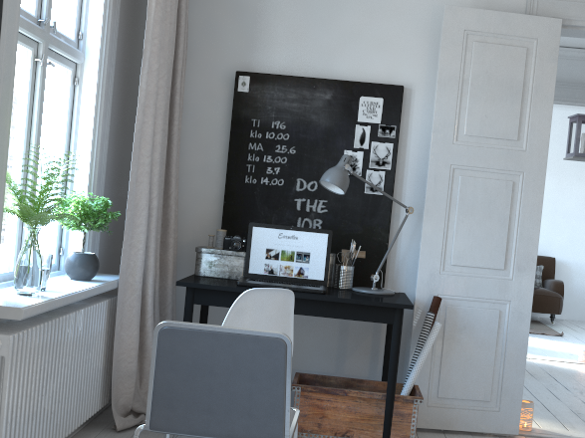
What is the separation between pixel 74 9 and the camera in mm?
4142

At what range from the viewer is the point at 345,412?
444 cm

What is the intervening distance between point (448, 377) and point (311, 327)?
2.70ft

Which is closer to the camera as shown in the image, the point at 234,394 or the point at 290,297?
the point at 234,394

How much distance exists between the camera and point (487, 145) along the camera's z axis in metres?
4.86

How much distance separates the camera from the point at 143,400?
450cm

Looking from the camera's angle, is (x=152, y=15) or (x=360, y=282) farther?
(x=360, y=282)

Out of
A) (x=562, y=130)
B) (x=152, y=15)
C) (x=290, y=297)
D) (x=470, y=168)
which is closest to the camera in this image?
(x=290, y=297)

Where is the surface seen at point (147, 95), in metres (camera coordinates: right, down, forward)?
(-0.70, -0.60, 4.28)

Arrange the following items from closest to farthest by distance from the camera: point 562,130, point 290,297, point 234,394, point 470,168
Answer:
point 234,394 → point 290,297 → point 470,168 → point 562,130

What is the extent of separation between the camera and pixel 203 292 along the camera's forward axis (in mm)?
4358

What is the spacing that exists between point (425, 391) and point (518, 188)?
1.24 m

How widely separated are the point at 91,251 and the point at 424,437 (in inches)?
79.8

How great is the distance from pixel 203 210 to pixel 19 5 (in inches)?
83.8

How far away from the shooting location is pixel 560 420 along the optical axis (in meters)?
5.50

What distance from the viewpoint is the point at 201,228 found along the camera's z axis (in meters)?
5.09

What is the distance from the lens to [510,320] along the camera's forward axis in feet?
16.0

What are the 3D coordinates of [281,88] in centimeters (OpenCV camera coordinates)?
(-6, -74, 500)

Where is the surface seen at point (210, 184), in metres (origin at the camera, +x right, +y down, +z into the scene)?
(-0.47, -0.20, 5.08)

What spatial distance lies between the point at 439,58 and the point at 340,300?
1.50m

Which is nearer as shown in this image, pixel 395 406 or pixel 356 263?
pixel 395 406

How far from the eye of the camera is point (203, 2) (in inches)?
200

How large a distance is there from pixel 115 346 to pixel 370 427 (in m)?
1.33
